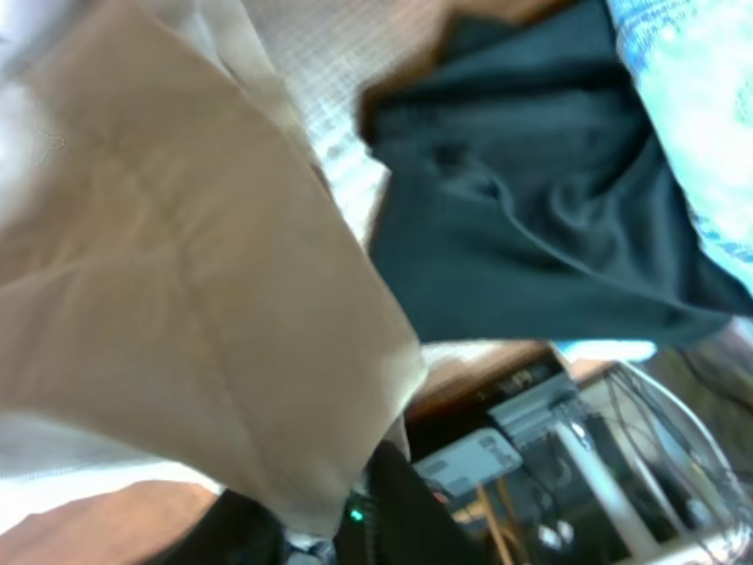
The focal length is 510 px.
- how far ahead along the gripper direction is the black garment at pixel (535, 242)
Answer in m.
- About 0.126 m.
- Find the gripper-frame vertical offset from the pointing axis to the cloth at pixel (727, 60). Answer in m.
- 0.069 m up.
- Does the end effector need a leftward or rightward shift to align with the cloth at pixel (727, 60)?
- Right.
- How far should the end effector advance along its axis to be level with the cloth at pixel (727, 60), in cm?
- About 8.3 cm.
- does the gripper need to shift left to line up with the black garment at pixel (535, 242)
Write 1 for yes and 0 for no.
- 0
